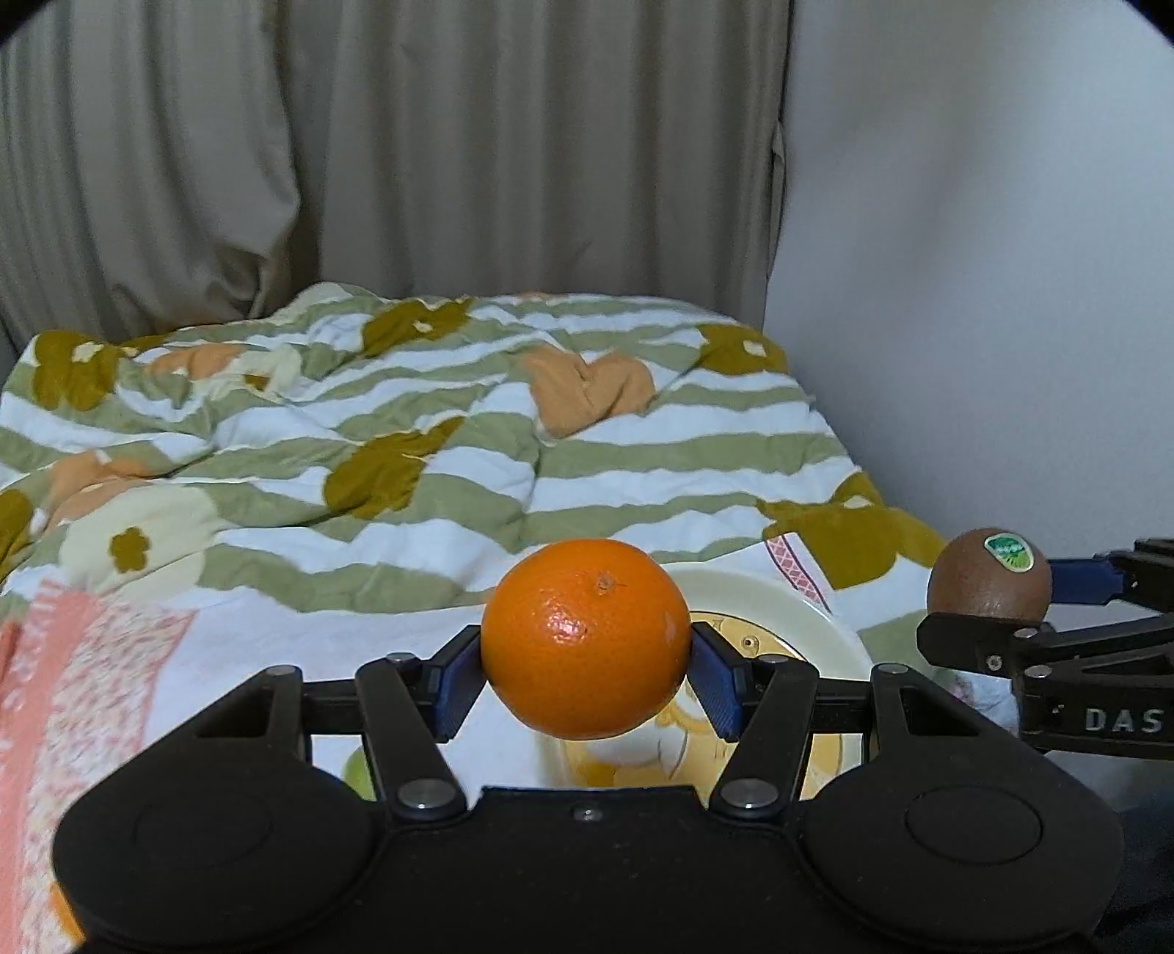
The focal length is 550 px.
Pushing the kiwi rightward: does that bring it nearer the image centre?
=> no
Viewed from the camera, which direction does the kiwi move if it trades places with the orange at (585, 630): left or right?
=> left
